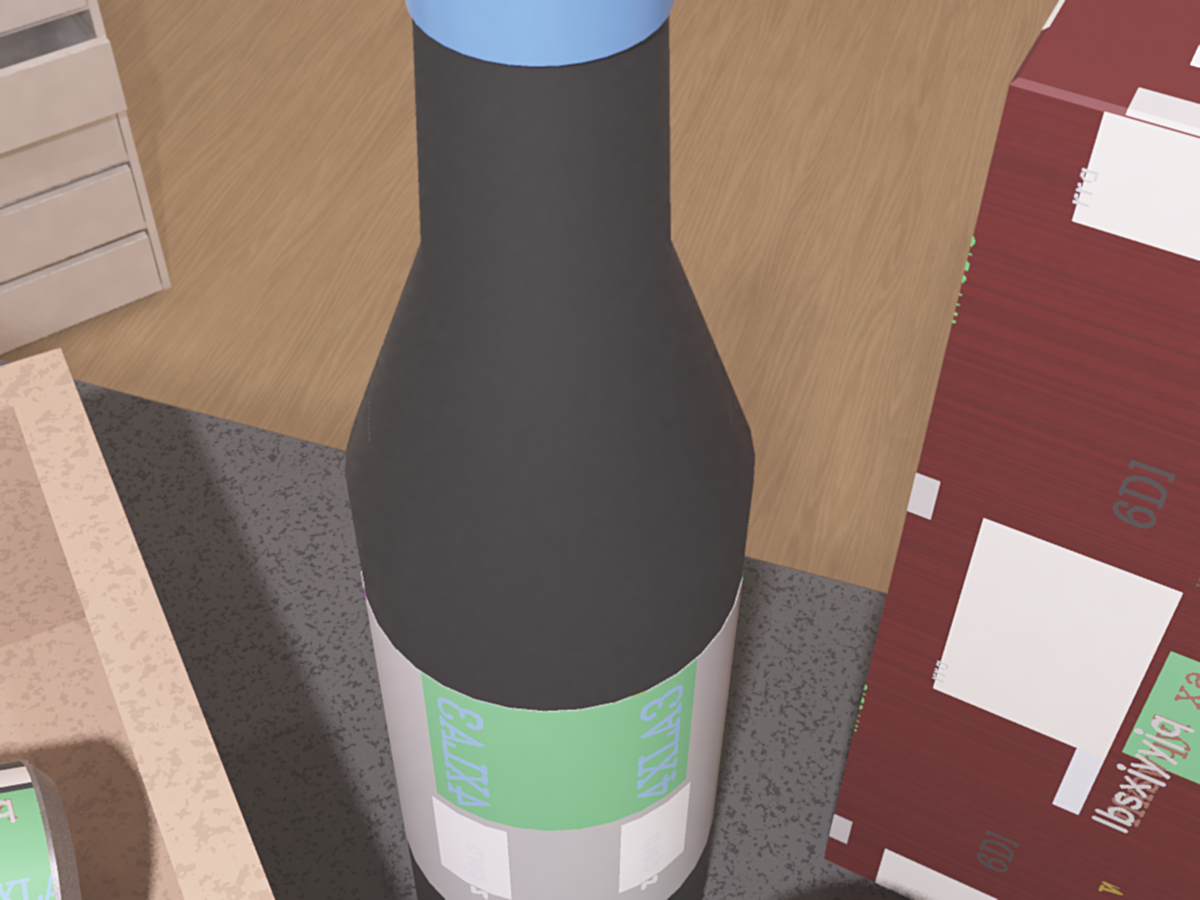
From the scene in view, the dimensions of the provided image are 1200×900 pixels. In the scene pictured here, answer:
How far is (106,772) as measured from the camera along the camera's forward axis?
13.57 inches

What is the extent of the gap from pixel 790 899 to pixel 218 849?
0.429 ft

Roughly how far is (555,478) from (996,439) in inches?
2.81

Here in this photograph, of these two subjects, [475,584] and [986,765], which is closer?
[475,584]

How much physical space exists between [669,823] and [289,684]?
132 mm

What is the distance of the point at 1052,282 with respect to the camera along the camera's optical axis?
0.675ft

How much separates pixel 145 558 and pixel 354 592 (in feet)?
0.18

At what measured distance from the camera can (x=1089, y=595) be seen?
0.793 feet

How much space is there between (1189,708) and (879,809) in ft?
0.26

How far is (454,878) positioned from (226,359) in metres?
1.55

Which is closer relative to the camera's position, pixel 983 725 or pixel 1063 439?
pixel 1063 439

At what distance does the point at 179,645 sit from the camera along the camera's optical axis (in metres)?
0.37

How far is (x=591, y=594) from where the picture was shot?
8.16 inches

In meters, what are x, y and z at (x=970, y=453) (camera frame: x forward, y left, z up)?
(0.234, -0.056, -0.001)

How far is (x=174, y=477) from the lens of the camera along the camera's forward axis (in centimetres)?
40.7

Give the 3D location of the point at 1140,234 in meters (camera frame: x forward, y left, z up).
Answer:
(0.195, -0.068, 0.027)

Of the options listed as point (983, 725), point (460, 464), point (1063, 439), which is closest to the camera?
point (460, 464)

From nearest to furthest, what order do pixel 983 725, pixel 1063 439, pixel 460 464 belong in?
pixel 460 464 → pixel 1063 439 → pixel 983 725

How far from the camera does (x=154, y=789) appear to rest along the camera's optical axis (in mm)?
261

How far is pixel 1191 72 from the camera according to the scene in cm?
19.0

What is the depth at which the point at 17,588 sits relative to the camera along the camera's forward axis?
356mm

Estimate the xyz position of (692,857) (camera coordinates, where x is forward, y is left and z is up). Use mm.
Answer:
(285, -17, -75)

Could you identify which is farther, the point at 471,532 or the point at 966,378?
the point at 966,378
